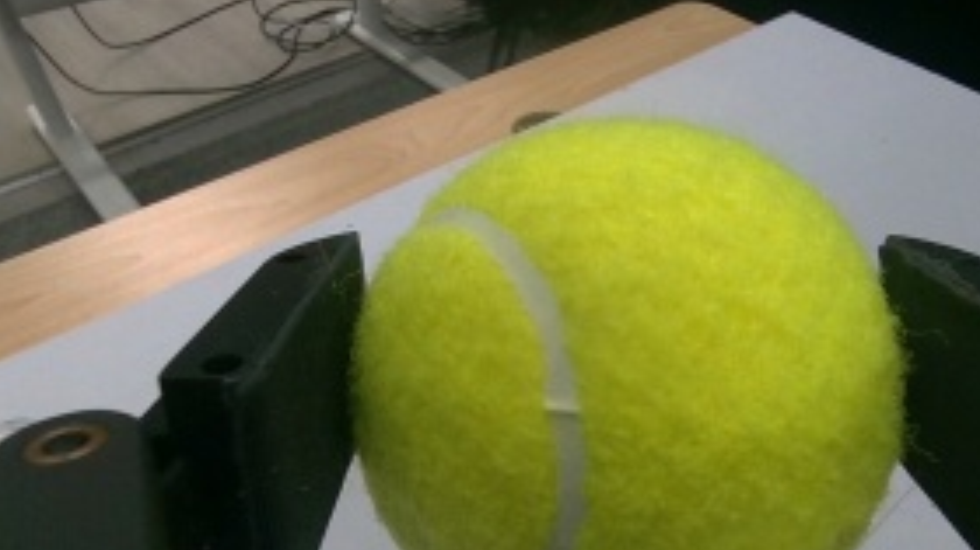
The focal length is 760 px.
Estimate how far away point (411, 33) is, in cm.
202.0
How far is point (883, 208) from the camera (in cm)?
43.5
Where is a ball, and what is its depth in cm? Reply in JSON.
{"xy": [624, 390], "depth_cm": 7.9}
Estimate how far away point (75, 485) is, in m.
0.07
